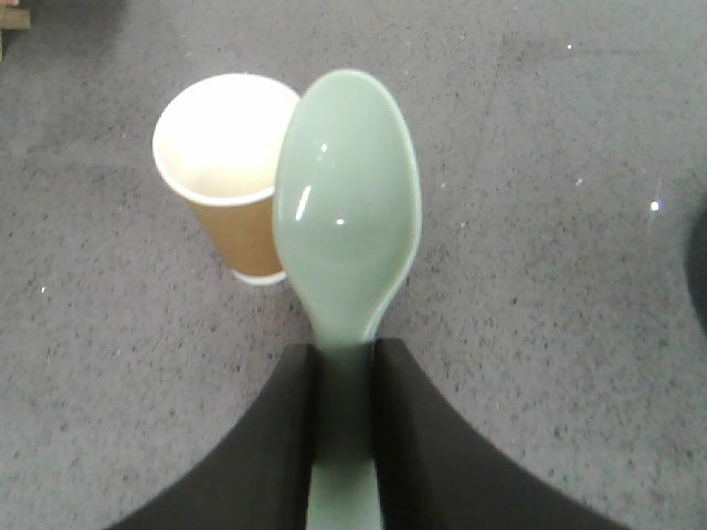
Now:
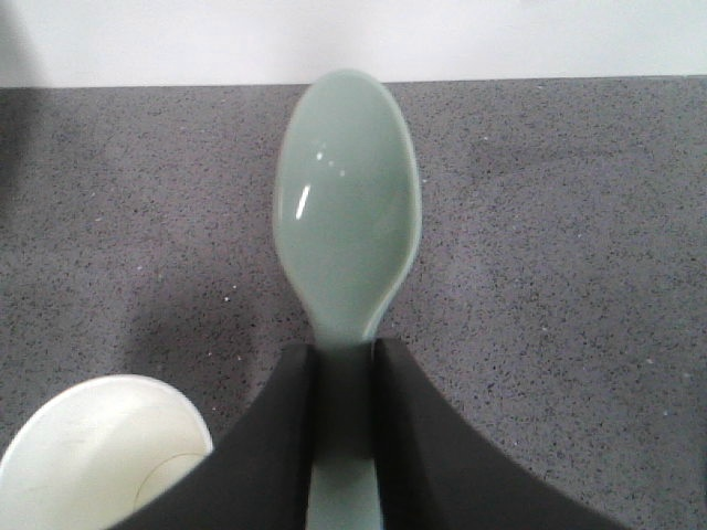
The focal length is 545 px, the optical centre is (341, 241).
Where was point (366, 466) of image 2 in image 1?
moved
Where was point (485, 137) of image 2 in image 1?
[522, 33]
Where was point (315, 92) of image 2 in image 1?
moved
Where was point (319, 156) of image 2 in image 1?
moved
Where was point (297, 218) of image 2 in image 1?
moved
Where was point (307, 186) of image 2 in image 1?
moved
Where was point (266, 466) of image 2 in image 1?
on the gripper
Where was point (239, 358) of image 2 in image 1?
hidden
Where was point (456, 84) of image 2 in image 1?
out of view
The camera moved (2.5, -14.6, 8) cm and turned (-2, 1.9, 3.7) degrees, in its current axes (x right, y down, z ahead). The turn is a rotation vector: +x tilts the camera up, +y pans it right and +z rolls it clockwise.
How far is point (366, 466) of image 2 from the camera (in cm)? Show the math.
In image 1: it moved, so can't triangulate
Depth by eye ≈ 11.1 cm
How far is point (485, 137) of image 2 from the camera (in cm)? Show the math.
In image 1: (522, 33)
Lens distortion: small
Corrected for the turn = (522, 33) rotated by (2, -1.9, -3.7) degrees = (490, 2)
Shift in y = 2 − 137 = -135 px
Pixels from centre = 2 − 241 = -239 px
Depth = (focal length × move down − pixels from centre × move ahead) / shift = (545 × (-14.6) − (-239) × 8) / (-135) = (-7957 − (-1912)) / (-135) = -6045 / (-135) = 44.8 cm
